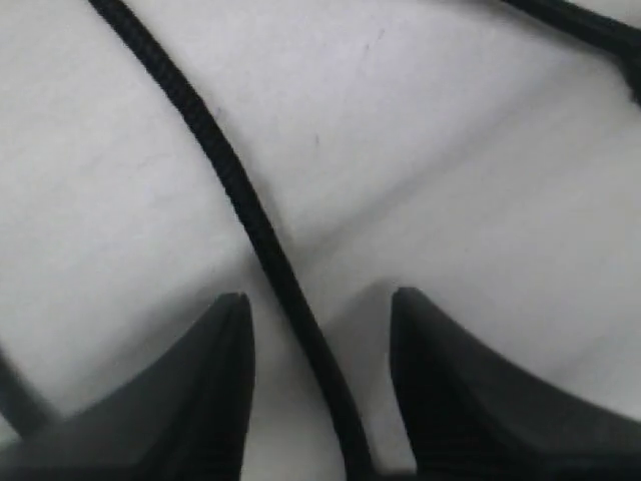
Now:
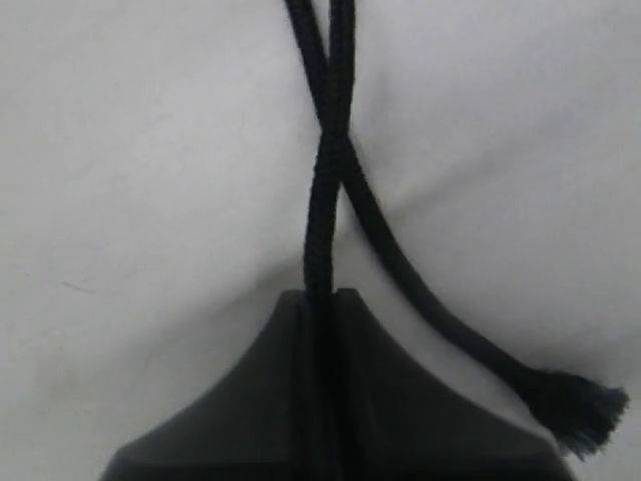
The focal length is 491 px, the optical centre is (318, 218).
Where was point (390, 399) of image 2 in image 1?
on the gripper
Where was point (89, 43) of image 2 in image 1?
out of view
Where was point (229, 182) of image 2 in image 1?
out of view
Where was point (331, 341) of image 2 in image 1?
on the gripper
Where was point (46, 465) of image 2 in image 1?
out of view
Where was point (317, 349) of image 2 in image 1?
on the gripper
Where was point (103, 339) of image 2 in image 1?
out of view
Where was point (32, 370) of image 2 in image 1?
out of view
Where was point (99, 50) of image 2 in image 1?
out of view
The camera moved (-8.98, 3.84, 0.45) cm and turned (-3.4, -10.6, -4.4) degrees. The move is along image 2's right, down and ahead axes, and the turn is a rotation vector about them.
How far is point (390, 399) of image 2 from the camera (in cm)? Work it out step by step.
In image 1: it moves with the camera, so can't triangulate
Depth ≈ 7.0 cm
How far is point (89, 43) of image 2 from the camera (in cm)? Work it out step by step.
In image 1: out of view, so can't triangulate
Depth ≈ 14.2 cm
